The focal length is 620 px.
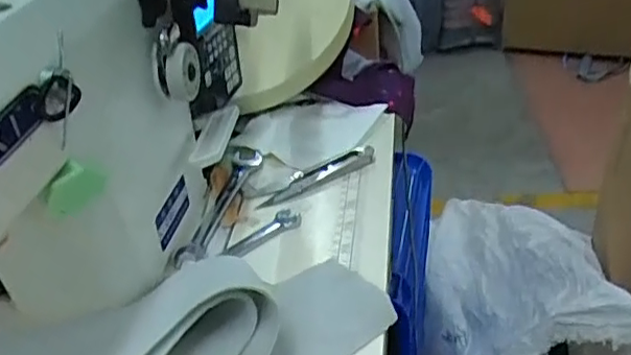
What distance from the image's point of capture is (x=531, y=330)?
29.49 inches

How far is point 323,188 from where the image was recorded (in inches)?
20.04

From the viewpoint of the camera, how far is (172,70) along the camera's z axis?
409mm

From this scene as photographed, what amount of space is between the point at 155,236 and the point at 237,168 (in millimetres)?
131

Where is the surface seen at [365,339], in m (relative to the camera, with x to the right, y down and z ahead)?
(0.031, 0.100, 0.384)

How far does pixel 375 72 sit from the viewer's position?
2.111ft

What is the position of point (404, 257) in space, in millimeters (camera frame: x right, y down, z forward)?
(110, 98, 765)

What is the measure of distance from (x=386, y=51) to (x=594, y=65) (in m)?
1.330

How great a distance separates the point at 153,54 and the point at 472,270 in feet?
2.430

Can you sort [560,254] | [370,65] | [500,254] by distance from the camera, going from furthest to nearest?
[500,254], [560,254], [370,65]

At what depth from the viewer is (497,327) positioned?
86.7 cm

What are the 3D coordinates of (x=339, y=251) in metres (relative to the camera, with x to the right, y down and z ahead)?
(0.017, 0.053, 0.449)

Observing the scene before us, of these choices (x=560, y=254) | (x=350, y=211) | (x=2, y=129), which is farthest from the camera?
(x=560, y=254)

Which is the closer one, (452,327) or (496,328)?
(496,328)

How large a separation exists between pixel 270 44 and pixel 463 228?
2.027 ft

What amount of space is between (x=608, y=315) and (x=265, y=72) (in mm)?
472

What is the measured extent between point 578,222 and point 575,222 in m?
0.012

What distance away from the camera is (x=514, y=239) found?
97.1 centimetres

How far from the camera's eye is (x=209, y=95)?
0.497m

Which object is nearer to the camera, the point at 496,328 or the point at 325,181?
the point at 325,181

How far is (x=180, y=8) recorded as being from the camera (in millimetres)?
414

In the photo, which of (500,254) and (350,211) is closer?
(350,211)

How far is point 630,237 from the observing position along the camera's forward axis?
3.888 ft
